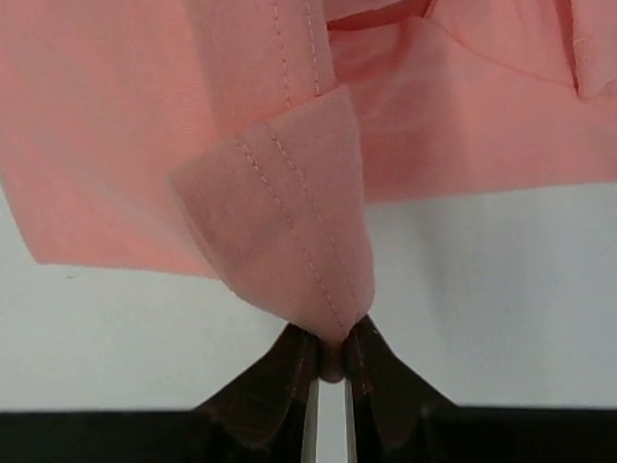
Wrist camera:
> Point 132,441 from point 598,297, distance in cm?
26.4cm.
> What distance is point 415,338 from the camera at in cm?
26.9cm.
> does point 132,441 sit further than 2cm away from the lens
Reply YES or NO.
YES.
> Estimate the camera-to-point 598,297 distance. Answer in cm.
25.1cm.
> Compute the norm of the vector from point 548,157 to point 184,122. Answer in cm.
14.3cm.
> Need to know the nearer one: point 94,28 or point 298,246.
Point 298,246.
